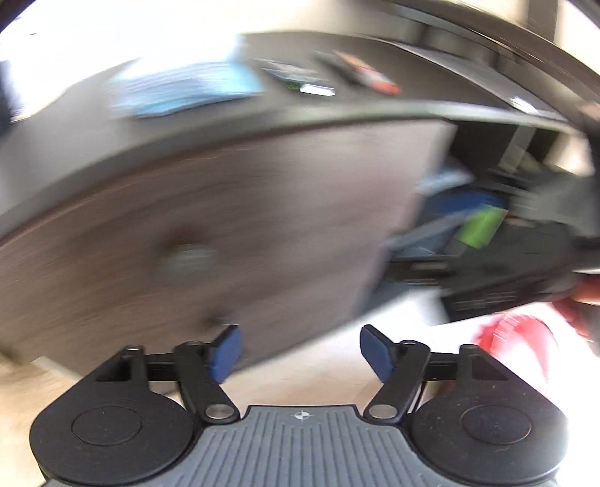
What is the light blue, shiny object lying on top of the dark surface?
A plastic packet

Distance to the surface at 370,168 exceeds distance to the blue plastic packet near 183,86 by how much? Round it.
about 0.08m

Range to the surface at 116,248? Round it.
about 0.20m

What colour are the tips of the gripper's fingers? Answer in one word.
Blue

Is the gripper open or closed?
The gripper is open.

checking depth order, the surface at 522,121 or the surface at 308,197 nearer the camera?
the surface at 308,197

